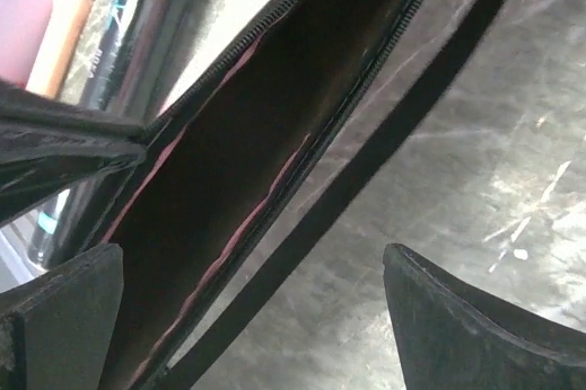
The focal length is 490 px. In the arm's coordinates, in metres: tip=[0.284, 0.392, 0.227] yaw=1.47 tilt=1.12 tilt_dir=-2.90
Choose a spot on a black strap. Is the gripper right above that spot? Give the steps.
Black strap: at (434, 81)
Where the gripper would land: (448, 257)
Error right in the image ≈ -0.002 m
Error up in the image ≈ 0.120 m
Image right, in the arm's axes = (cos(yaw), sin(yaw)) = (cos(1.47), sin(1.47)) = (0.101, 0.995)
Image up, in the arm's axes = (-sin(yaw), cos(yaw)) = (-0.995, 0.101)
Move = error right × image right + error up × image up = -0.002 × (0.101, 0.995) + 0.120 × (-0.995, 0.101) = (-0.120, 0.010) m
Goal = tip + move = (0.284, 0.392) + (-0.120, 0.010) = (0.164, 0.402) m
Distance to move = √((-0.120)² + 0.010²) = 0.120 m
Lined up (within 0.02 m)? 0.120 ≥ 0.02, so no
